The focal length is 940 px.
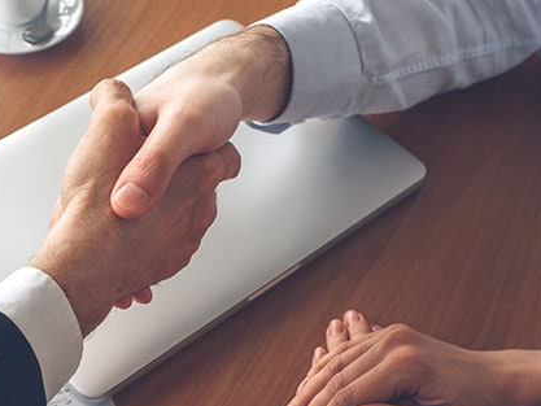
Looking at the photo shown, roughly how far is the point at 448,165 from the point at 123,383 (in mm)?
458

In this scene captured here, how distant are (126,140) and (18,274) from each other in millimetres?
182

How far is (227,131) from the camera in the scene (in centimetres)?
95

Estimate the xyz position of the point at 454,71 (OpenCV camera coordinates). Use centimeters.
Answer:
(21, -15, 112)

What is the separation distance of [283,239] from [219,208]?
75 millimetres

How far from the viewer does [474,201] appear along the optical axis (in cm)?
106

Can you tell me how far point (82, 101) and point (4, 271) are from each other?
24cm

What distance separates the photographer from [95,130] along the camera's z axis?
92 cm

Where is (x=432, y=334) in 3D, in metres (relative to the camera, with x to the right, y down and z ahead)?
(0.16, 0.13, 0.95)

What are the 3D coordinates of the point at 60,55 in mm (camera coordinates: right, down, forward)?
(-255, -180, 1128)

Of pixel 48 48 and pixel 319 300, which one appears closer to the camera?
pixel 319 300

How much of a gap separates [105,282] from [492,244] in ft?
1.37

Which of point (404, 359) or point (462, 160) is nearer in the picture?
point (404, 359)

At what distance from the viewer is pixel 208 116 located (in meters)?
0.92

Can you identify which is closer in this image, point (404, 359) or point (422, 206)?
point (404, 359)

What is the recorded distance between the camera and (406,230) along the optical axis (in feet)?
3.36

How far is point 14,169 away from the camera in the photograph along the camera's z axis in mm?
967

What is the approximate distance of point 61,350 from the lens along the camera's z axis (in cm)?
80

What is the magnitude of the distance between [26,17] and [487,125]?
56 centimetres

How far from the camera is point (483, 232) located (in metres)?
1.03

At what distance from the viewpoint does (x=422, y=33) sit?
1102 mm
